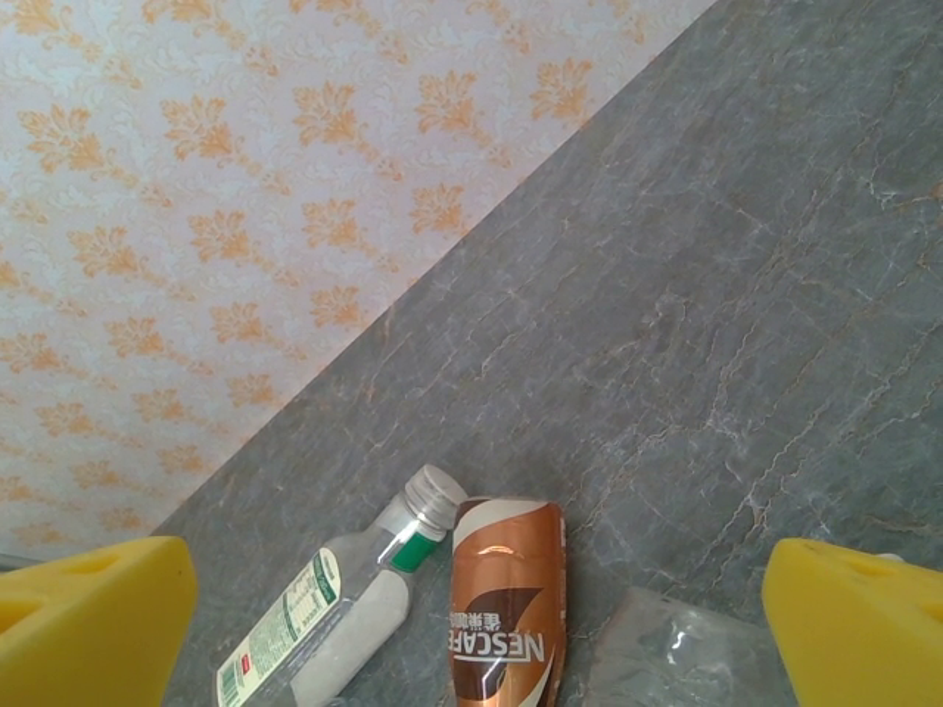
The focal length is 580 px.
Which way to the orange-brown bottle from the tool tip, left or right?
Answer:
Right
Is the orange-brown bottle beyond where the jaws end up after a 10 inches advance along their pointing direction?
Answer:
No
